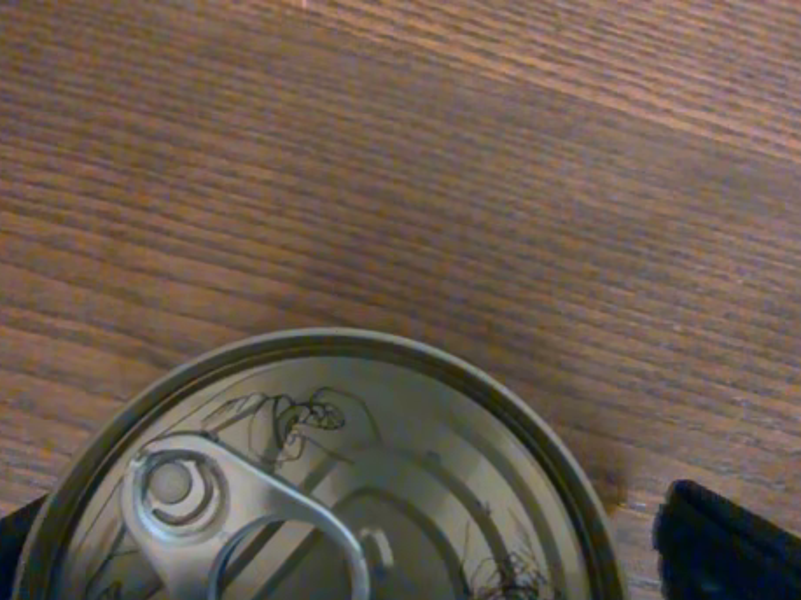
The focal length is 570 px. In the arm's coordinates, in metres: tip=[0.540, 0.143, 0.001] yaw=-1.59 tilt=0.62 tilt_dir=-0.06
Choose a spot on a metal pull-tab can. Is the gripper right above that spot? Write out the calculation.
Metal pull-tab can: at (357, 508)
Spot straight below the gripper: (389, 516)
Error right in the image ≈ -0.005 m
Error up in the image ≈ 0.005 m
Image right, in the arm's axes = (cos(yaw), sin(yaw)) = (cos(-1.59), sin(-1.59)) = (-0.019, -1.000)
Image up, in the arm's axes = (-sin(yaw), cos(yaw)) = (1.000, -0.019)
Move = error right × image right + error up × image up = -0.005 × (-0.019, -1.000) + 0.005 × (1.000, -0.019) = (0.005, 0.005) m
New position = tip + move = (0.540, 0.143) + (0.005, 0.005) = (0.545, 0.148) m
Length of the move = √(0.005² + 0.005²) = 0.007 m
Lined up (within 0.02 m)? 0.007 < 0.02, so yes
